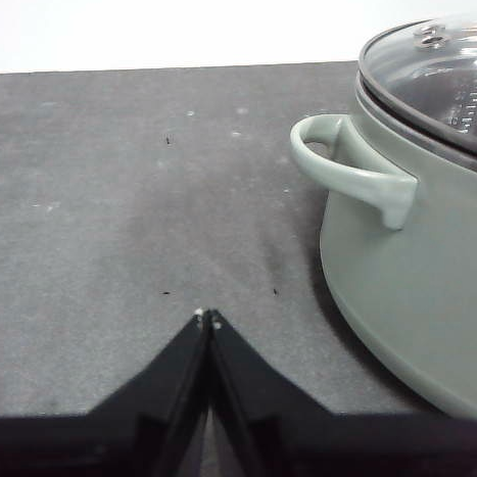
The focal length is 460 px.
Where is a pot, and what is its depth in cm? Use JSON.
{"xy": [423, 232], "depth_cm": 18.7}
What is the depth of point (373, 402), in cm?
24.0
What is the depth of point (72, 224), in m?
0.378
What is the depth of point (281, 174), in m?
0.442
